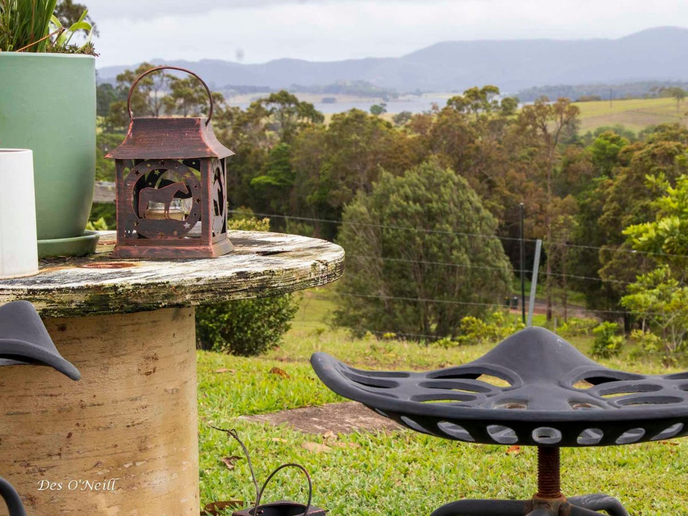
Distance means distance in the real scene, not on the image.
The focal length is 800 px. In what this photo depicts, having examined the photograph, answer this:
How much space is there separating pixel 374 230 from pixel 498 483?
2022 centimetres

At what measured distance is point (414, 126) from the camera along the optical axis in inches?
1211

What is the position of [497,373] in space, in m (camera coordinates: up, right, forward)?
(-0.24, 0.31, 1.63)

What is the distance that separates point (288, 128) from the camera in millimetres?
33969

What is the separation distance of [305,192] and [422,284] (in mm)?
9448

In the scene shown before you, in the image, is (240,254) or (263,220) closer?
(240,254)

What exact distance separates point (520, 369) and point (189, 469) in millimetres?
998

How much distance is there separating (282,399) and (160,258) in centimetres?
231

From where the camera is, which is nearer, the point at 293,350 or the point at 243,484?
the point at 243,484

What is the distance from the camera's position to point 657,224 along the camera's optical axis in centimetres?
975

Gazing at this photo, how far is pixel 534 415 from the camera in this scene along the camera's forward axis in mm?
1147

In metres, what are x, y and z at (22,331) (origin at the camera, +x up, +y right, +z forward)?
(-0.11, -0.49, 1.21)

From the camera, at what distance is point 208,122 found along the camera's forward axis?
217 centimetres

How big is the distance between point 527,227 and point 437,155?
13.6 feet

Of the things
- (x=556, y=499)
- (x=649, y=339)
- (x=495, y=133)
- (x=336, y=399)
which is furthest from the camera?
(x=495, y=133)

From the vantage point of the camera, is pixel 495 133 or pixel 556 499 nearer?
pixel 556 499

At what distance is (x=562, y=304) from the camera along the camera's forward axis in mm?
26391

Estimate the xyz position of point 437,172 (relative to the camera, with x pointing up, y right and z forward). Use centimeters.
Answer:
(257, 282, 2408)

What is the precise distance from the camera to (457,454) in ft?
11.1

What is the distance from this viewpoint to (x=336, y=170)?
29906 millimetres

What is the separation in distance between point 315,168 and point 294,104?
17.0ft

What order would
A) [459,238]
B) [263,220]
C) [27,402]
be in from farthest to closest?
[459,238]
[263,220]
[27,402]

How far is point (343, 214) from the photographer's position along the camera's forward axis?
24.7 meters
